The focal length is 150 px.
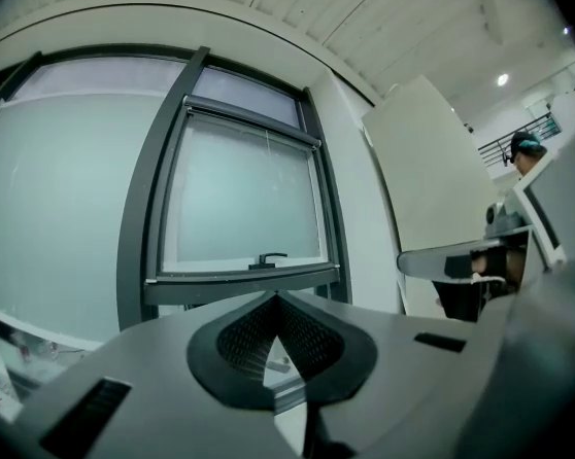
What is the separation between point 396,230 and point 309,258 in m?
0.444

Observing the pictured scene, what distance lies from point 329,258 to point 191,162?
82.3cm

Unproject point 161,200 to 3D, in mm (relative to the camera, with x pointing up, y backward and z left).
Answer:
(93, -416, 416)

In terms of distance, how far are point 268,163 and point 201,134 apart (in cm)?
38.0

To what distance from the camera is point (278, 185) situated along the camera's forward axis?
0.804m

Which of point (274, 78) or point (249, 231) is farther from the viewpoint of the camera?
point (274, 78)

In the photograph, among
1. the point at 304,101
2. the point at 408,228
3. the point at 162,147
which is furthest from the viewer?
the point at 304,101

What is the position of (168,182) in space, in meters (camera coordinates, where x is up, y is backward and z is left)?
(0.170, -0.467, 0.439)

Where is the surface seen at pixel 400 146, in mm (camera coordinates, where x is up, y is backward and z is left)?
(363, -568, -515)

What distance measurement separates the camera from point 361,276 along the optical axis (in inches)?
29.13

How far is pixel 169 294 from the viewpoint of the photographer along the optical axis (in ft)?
1.300

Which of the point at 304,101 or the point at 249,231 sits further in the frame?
the point at 304,101

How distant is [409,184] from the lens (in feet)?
1.809

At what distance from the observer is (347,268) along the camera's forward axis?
79.5 centimetres

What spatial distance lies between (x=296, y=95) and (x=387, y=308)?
1.704 metres

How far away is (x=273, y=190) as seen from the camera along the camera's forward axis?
77.8 cm

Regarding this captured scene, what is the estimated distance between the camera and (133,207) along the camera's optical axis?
1.116 feet

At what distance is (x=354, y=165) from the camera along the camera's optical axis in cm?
78.6

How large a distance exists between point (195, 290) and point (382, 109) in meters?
1.151

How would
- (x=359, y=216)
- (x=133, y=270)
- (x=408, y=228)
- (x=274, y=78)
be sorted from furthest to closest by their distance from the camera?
(x=274, y=78) → (x=359, y=216) → (x=408, y=228) → (x=133, y=270)

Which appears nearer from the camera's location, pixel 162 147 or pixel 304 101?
pixel 162 147

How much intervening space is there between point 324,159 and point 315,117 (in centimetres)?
40.0

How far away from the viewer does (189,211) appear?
538mm
